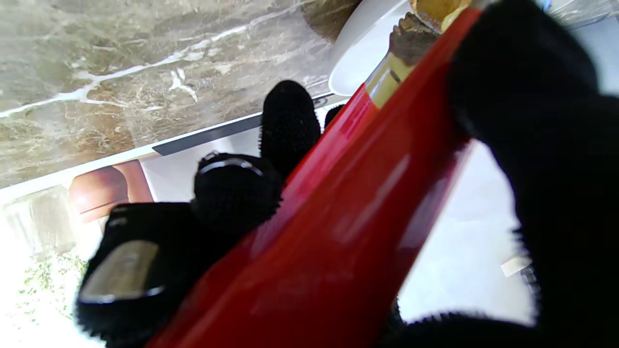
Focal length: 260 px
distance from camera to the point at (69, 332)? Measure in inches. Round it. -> 16
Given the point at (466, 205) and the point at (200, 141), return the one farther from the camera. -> point at (466, 205)
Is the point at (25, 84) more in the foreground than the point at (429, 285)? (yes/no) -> Yes
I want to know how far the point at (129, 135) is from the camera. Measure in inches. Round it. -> 12
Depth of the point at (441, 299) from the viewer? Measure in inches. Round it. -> 20
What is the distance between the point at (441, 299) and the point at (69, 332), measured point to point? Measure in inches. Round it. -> 25
